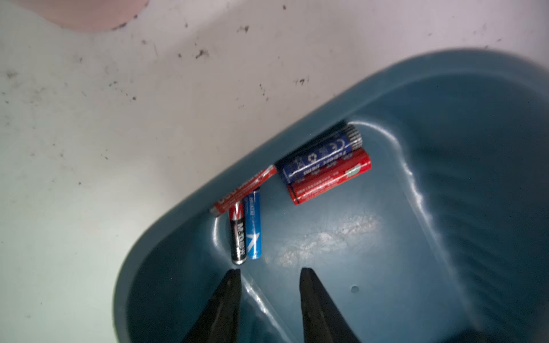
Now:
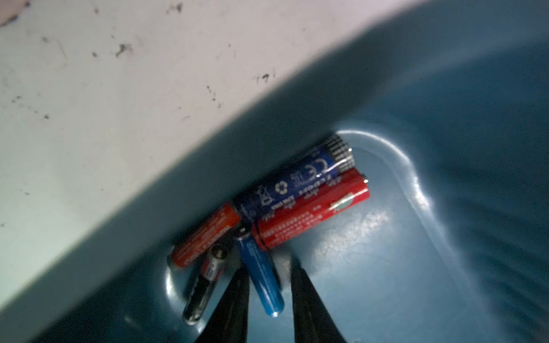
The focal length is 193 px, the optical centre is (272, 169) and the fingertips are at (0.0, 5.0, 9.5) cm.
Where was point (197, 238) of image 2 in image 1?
[241, 189]
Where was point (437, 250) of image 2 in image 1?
[414, 214]
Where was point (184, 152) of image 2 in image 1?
[237, 131]
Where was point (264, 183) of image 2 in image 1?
[300, 155]
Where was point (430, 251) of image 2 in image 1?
[411, 214]
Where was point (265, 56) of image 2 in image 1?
[303, 67]
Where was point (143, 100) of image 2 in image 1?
[211, 91]
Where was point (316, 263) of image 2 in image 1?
[328, 221]
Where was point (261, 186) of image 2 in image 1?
[297, 157]
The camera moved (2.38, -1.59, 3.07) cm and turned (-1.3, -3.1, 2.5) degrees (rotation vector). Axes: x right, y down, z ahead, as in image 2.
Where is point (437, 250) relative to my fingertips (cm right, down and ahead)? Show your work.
Match in image 1: (414, 214)
Lens distortion: small
Corrected for the turn = (414, 214) rotated by (1.3, 3.1, -2.5) degrees = (432, 205)
Shift in y = 205 - 250 = -45 px
Pixels from centre = 205 - 169 = 36 px
Depth = (focal length · move down - pixels from centre · move ahead) / shift = (193 · (-1.59) - 36 · 3.07) / (-45) = (-306.87 - 110.52) / (-45) = -417.39 / (-45) = 9.3 cm
Right of the camera ≈ 8.0 cm
Down from the camera ≈ 3.7 cm
From the fingertips = (right, down, depth) - fingertips = (8.0, 3.7, 9.3) - (0.0, 5.0, 9.5) = (8.0, -1.3, -0.2) cm
Between the fingers? no
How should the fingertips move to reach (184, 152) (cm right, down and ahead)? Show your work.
Match in image 1: (237, 131)
Lens distortion: small
Corrected for the turn = (237, 131) rotated by (1.3, 3.1, -2.5) degrees = (246, 128)
Shift in x = 246 - 184 = 62 px
Pixels from centre = 246 - 272 = -26 px
Depth = (focal length · move right - pixels from centre · move ahead) / shift = (193 · 2.38 - (-26) · 3.07) / 62 = (459.34 - (-79.82)) / 62 = 539.16 / 62 = 8.7 cm
Right of the camera = (x - centre x) · depth / focal length = (184 - 272) · 8.7 / 193 = -4.0 cm
Down from the camera = (y - centre y) · depth / focal length = (152 - 169) · 8.7 / 193 = -0.8 cm
From the fingertips = (right, down, depth) - fingertips = (-4.0, -0.8, 8.7) - (0.0, 5.0, 9.5) = (-4.0, -5.8, -0.8) cm
Between the fingers? no
